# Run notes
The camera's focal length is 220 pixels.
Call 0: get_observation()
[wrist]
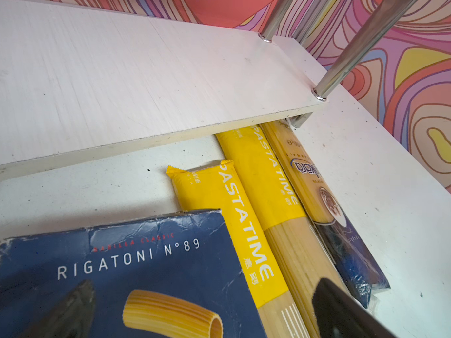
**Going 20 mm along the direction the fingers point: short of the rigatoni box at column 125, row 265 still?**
Yep

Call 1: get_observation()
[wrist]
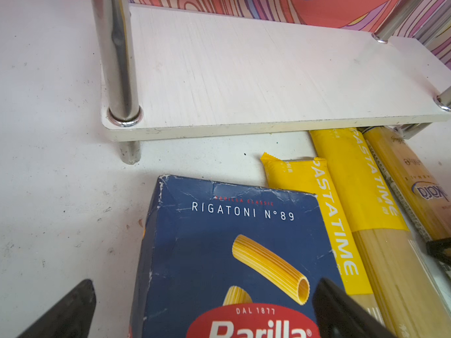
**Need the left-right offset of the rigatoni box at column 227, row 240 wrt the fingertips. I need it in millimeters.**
Right: 19 mm

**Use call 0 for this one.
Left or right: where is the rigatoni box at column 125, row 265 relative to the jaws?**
Left

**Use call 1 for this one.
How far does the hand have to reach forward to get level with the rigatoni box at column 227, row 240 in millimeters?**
Approximately 61 mm

